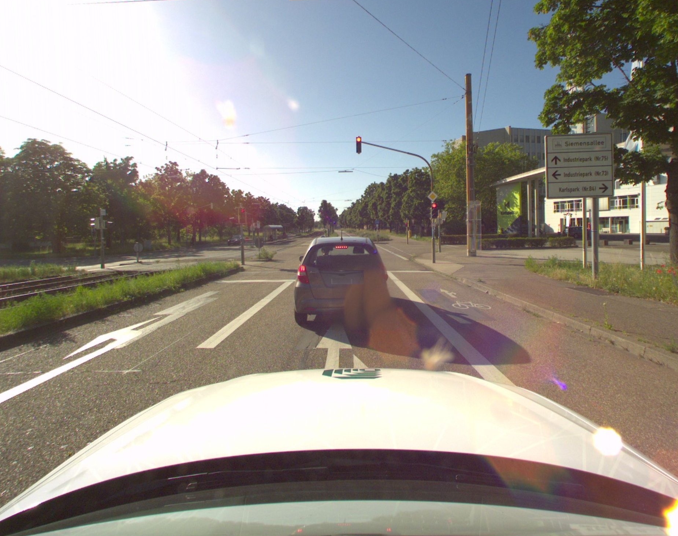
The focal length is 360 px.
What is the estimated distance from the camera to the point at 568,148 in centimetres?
966

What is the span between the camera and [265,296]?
30.1ft

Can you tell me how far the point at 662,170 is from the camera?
10.3 m

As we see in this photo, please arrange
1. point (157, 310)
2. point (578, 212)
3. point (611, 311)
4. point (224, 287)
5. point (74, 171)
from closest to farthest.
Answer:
point (611, 311)
point (157, 310)
point (224, 287)
point (74, 171)
point (578, 212)

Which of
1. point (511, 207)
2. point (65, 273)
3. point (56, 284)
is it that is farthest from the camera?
point (511, 207)

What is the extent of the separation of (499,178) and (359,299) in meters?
52.7

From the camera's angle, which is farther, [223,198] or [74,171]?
[223,198]

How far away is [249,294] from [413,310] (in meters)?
4.51

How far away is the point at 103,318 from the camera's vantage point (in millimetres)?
7022

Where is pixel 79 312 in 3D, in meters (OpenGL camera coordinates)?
(-4.87, -0.80, -6.90)

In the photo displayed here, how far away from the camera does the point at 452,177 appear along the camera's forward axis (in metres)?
52.6

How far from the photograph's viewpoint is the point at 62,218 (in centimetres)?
3768

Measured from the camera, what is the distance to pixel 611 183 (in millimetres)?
9656

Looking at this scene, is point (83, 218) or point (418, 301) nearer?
point (418, 301)

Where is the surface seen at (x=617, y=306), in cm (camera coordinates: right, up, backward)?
(541, -71, -687)

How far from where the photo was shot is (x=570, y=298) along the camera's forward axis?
7.64m

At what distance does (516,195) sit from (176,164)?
5066 centimetres

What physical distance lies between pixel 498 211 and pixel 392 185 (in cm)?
2102

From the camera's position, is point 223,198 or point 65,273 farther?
point 223,198

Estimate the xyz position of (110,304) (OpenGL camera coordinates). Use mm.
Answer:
(-4790, -731, -7701)

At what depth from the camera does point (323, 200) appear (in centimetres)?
5589

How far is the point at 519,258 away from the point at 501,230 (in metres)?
35.0

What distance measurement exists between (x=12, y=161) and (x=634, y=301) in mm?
51583
